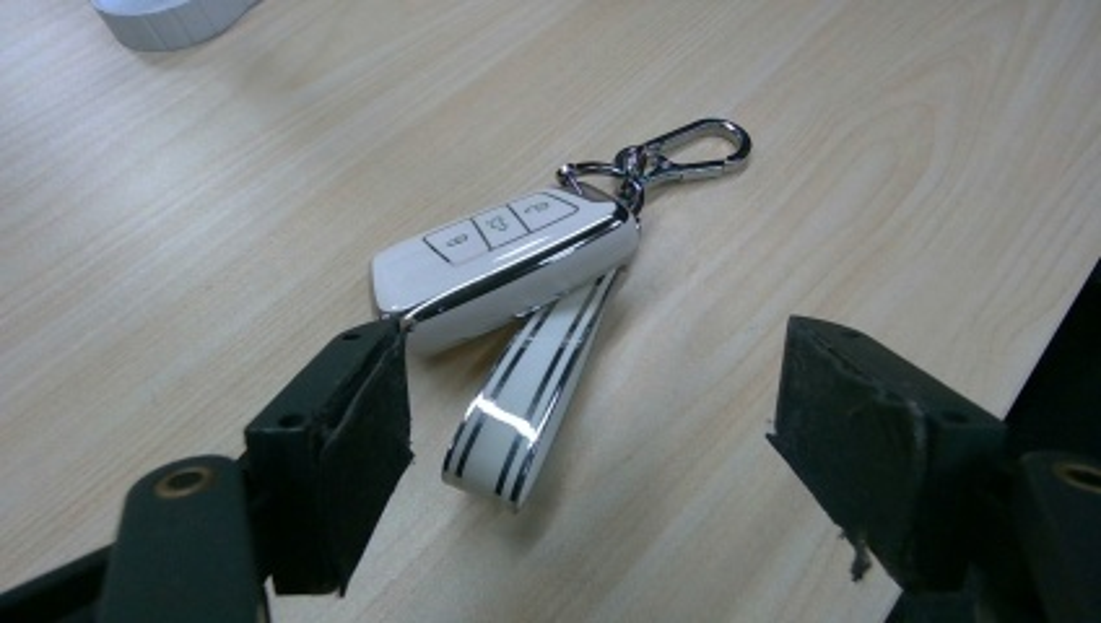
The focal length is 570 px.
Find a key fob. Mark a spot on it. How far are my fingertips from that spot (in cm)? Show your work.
Where the fingertips would meet: pixel (598, 349), depth: about 11.4 cm
Key fob: pixel (484, 268), depth: about 12.9 cm
Ahead = object depth - fingertip depth = 12.9 - 11.4 = 1.5 cm
Right of the fingertips: about -2.5 cm
Down from the fingertips: about -1.7 cm
Straight-line distance = sqrt(ahead^2 + right^2 + down^2) = sqrt(1.5^2 + (-2.5)^2 + (-1.7)^2) = 3.4 cm
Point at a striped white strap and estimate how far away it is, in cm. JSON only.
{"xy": [507, 432], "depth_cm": 11.6}
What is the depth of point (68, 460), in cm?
14.0
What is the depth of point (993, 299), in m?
0.15
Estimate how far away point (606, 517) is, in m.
0.13
